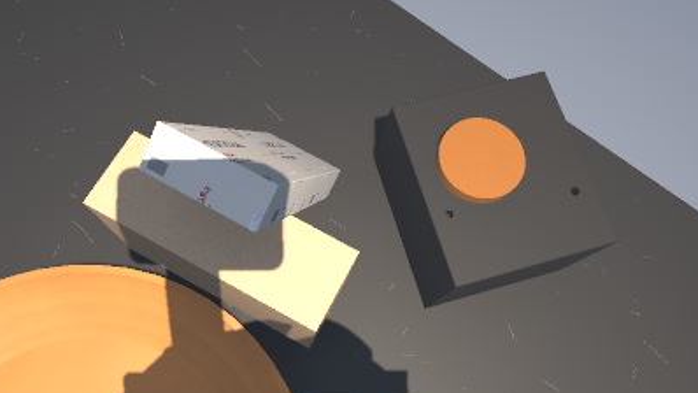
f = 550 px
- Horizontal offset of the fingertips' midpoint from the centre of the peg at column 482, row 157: 6.3 inches
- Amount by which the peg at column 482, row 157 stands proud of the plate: 0.3 inches
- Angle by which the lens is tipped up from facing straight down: 22 degrees
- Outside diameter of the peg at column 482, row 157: 1.9 inches
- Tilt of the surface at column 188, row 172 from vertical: 61 degrees
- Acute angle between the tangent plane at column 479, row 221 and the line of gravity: 90 degrees
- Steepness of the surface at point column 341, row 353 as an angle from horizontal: 0 degrees
